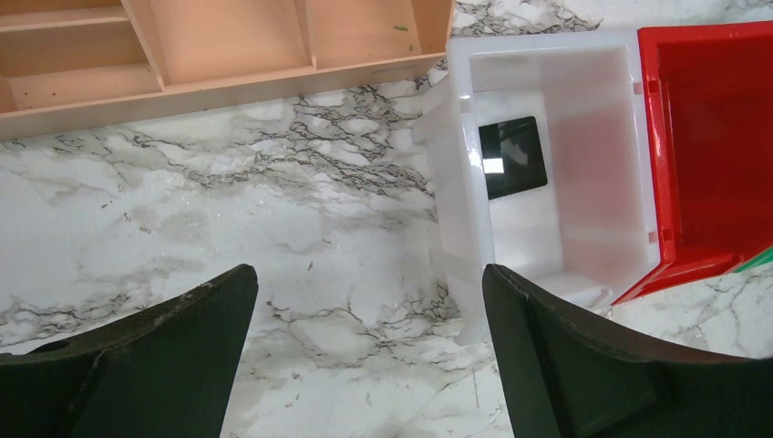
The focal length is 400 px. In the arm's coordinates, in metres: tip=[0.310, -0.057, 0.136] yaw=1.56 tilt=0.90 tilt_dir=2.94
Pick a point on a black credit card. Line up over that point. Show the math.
Black credit card: pixel (513, 158)
Where the gripper would land: (333, 252)
Offset right in the picture: about 0.132 m
Offset up in the picture: about 0.069 m
Picture right, in the arm's axes = (cos(yaw), sin(yaw)) = (cos(1.56), sin(1.56)) = (0.011, 1.000)
Picture up, in the arm's axes = (-sin(yaw), cos(yaw)) = (-1.000, 0.011)
Move = offset right * picture right + offset up * picture up = 0.132 * (0.011, 1.000) + 0.069 * (-1.000, 0.011) = (-0.068, 0.133) m
New position = tip + move = (0.310, -0.057) + (-0.068, 0.133) = (0.242, 0.076) m
Length of the move = sqrt((-0.068)^2 + 0.133^2) = 0.149 m
Lined up to begin with (within 0.02 m)? 0.149 >= 0.02, so no
